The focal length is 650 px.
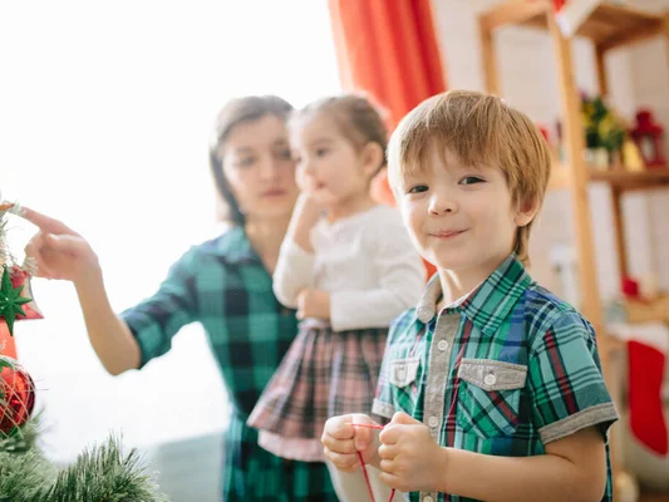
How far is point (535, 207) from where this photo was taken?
84 cm

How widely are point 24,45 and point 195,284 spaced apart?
584 millimetres

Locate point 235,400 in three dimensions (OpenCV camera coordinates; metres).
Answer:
(-0.19, 0.29, 1.23)

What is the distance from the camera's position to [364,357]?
1069 mm

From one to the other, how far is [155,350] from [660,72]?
2.44 metres

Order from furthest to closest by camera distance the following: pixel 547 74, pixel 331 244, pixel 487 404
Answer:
pixel 547 74
pixel 331 244
pixel 487 404

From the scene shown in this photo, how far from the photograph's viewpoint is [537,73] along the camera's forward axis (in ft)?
8.37

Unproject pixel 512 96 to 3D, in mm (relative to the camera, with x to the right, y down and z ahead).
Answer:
(680, -592, 2466)

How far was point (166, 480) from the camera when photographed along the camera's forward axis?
152 centimetres

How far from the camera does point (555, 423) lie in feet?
2.38

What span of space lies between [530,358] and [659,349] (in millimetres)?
1566

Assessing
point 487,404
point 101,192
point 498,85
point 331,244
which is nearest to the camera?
point 487,404

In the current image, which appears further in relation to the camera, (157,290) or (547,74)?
(547,74)

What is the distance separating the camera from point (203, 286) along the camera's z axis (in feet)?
4.03

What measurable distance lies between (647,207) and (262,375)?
217 cm

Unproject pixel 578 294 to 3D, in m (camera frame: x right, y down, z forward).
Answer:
(0.81, 0.14, 2.16)

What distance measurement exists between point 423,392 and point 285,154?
0.58m

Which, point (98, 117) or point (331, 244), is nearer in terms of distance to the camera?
point (331, 244)

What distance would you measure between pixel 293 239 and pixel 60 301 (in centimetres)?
52

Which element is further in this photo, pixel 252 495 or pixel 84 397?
pixel 84 397

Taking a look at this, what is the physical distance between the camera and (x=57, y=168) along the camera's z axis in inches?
51.2

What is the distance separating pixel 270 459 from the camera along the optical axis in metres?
1.18

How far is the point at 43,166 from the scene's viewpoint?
1284 mm
